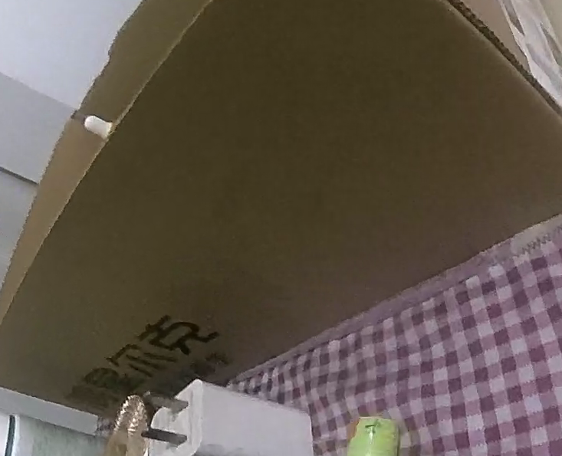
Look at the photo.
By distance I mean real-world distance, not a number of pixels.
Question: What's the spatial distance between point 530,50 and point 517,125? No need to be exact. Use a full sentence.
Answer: The vector from point 530,50 to point 517,125 has a length of 2 centimetres.

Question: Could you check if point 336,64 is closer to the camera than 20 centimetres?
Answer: yes

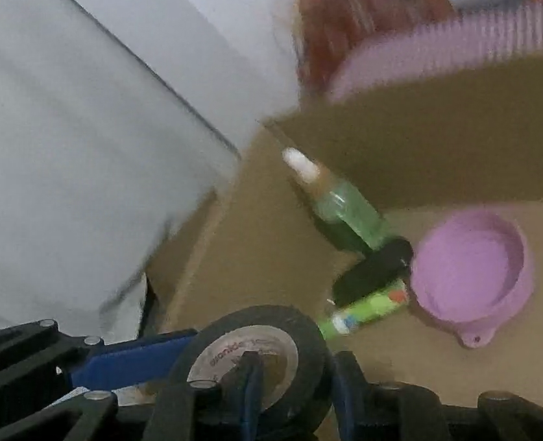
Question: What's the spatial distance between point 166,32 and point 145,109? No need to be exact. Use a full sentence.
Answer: The vector from point 166,32 to point 145,109 has a length of 25 centimetres.

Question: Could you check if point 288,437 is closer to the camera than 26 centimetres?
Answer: yes

